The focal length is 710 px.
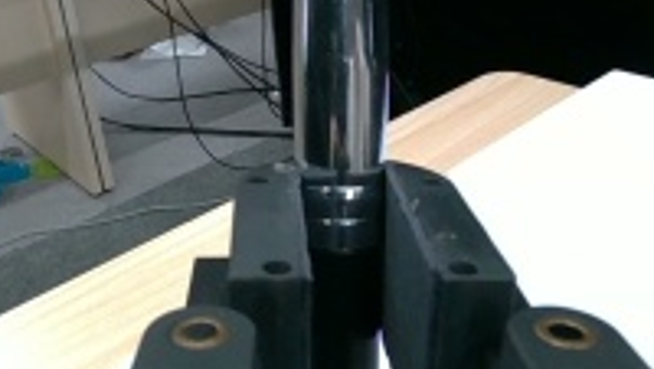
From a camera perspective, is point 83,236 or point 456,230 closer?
point 456,230

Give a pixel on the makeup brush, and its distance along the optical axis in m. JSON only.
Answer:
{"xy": [338, 40], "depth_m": 0.098}

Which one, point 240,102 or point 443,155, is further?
point 240,102

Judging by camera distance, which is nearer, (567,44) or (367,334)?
(367,334)

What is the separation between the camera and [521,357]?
0.07 meters

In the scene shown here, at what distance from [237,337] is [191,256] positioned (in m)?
0.34

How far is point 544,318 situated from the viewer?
0.07 m

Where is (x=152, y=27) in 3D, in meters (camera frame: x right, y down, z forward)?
(-0.409, -0.366, 1.626)

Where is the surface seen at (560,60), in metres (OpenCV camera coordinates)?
(0.329, -0.177, 1.026)

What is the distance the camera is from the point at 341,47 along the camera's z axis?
0.10 metres

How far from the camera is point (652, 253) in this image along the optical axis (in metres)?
0.35

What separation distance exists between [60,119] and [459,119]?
4.630 ft

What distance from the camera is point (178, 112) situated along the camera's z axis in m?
2.10

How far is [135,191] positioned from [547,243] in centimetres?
151.3

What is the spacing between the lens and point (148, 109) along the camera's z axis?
2.12 meters

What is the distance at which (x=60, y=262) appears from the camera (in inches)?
60.41

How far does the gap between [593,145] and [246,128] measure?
1.60m

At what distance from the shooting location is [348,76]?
100mm
